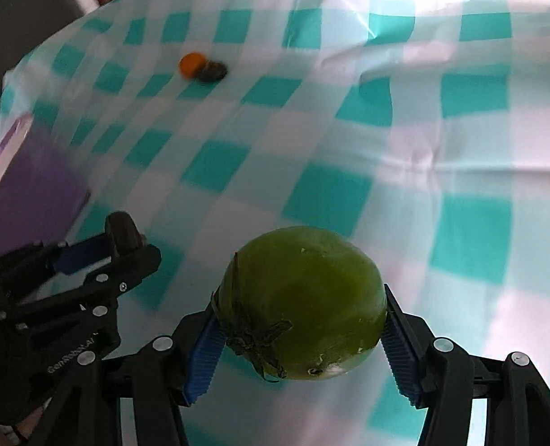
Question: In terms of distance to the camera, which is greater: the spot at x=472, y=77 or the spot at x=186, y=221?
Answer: The spot at x=186, y=221.

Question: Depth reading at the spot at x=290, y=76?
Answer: 28.9 centimetres.

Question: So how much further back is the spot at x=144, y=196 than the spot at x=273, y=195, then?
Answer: 4.2 centimetres.

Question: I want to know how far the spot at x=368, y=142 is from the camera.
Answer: 21.6 centimetres.

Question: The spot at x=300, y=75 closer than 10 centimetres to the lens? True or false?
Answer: False.

